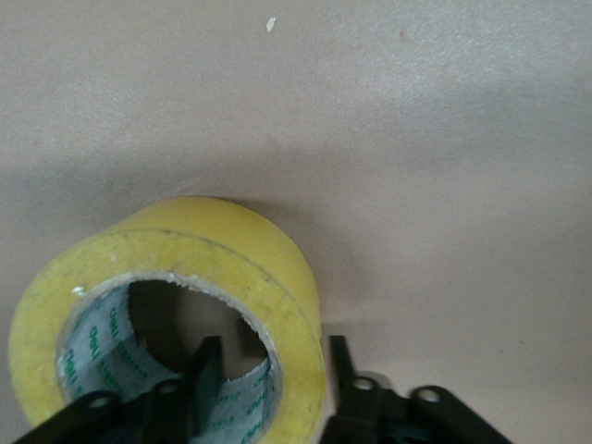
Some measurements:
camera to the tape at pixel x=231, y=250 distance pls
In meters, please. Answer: 0.110 meters
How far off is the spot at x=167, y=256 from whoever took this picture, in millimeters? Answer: 110 millimeters
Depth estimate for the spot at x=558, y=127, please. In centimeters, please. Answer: 13.5 centimeters
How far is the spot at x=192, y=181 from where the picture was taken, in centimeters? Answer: 14.4 centimeters
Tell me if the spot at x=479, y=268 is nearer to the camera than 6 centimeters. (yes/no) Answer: no
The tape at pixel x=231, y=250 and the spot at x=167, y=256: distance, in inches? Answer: 0.8 inches
